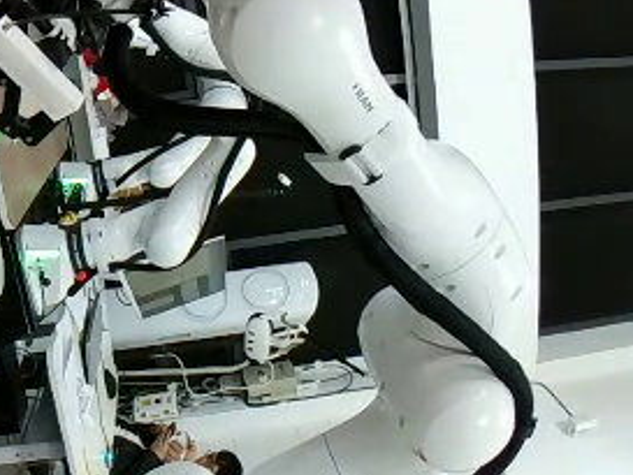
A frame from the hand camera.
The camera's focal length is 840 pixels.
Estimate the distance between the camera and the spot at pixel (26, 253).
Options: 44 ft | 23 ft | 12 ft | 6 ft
6 ft
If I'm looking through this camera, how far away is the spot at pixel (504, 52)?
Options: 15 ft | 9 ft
15 ft
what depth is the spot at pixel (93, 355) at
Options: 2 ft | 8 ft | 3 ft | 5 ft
8 ft
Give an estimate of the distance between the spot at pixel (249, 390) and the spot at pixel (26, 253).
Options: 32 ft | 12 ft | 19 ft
12 ft
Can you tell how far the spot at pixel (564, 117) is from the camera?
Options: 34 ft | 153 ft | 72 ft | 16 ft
16 ft
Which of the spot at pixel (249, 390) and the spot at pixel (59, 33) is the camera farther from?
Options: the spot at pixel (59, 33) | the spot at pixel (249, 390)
the spot at pixel (249, 390)
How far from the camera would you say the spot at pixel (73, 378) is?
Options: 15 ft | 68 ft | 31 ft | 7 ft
7 ft
